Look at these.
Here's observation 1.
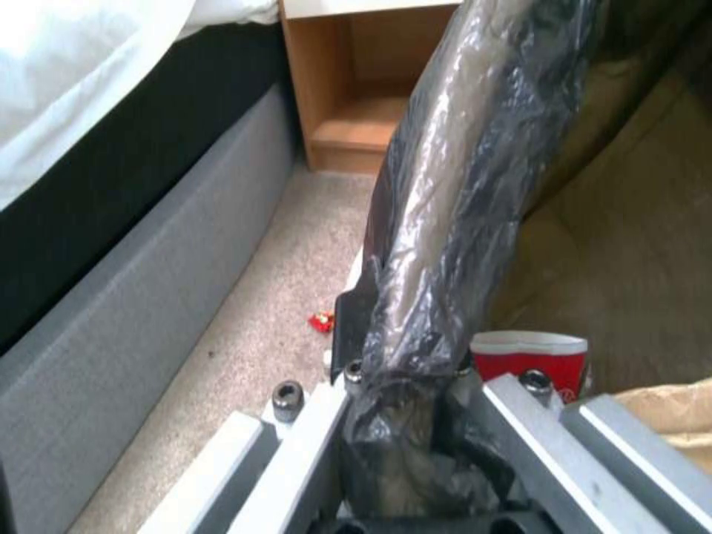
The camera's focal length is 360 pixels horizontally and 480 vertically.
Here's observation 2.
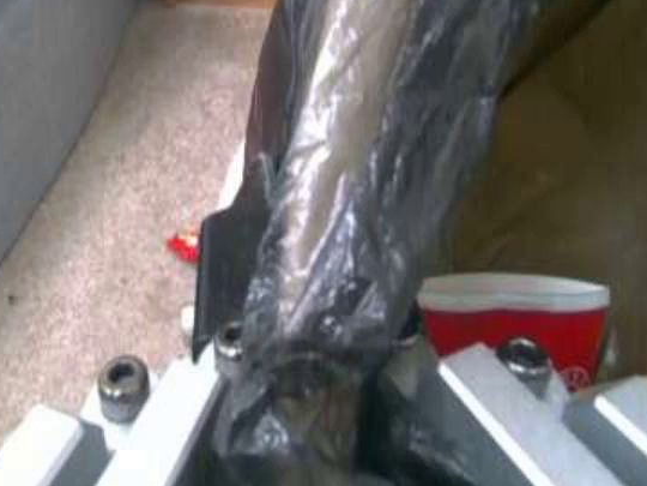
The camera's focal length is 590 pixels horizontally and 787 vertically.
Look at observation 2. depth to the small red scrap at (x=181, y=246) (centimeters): 65.6
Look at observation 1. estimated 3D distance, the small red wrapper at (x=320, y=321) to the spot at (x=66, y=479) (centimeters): 40.1
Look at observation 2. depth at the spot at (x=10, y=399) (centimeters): 57.4
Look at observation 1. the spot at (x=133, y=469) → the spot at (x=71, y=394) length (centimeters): 13.5
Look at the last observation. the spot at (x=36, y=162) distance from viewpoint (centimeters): 69.7
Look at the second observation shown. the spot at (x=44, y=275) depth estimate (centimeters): 66.1
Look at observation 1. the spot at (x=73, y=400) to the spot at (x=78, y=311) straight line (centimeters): 9.1
